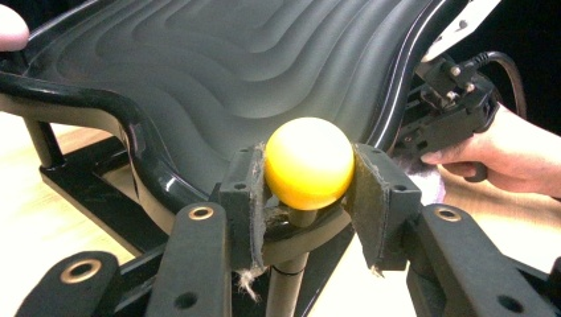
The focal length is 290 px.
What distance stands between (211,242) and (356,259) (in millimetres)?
193

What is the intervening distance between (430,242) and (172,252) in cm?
5.5

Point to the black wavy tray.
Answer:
(218, 60)

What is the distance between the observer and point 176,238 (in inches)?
2.46

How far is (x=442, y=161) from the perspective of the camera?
266 millimetres

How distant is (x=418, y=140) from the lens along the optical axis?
248 mm

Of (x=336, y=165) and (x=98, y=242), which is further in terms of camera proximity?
(x=98, y=242)

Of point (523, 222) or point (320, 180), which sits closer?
point (320, 180)

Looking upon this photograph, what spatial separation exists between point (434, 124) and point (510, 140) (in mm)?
70

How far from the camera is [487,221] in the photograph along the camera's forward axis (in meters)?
0.284

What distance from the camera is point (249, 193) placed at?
0.072 metres

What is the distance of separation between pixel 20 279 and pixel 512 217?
1.387ft

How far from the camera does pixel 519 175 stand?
0.859ft

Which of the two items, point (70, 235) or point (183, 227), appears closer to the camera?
point (183, 227)

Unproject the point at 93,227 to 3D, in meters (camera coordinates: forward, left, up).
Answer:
(0.225, 0.148, -0.055)

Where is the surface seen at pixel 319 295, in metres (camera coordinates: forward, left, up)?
(0.196, -0.027, -0.094)

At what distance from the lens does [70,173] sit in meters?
0.257

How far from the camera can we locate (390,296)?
20.4 cm
